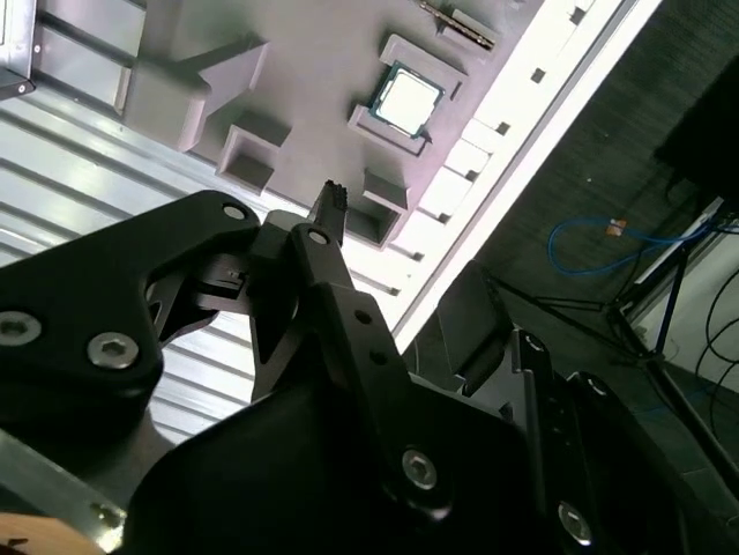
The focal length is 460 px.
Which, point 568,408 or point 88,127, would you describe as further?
point 88,127

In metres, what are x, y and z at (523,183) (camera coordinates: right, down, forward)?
(0.118, -0.069, 0.347)

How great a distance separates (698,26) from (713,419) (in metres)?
1.224

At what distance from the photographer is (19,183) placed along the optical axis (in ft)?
1.185

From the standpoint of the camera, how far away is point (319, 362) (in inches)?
3.45

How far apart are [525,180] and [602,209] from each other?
106.8 centimetres

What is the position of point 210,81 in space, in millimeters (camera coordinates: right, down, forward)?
(-74, -90, 213)

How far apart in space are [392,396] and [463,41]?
0.256 m

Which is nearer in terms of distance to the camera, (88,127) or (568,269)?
(88,127)

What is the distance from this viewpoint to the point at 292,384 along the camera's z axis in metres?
0.081

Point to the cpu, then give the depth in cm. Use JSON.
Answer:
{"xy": [407, 100], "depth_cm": 29.9}

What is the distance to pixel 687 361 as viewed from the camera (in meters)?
1.373

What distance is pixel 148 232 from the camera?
0.297 feet

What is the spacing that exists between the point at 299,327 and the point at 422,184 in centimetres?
26.5

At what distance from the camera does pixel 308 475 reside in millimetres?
65

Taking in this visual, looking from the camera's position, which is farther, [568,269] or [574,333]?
[574,333]

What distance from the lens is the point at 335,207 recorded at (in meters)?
0.142

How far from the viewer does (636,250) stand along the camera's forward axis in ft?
4.362
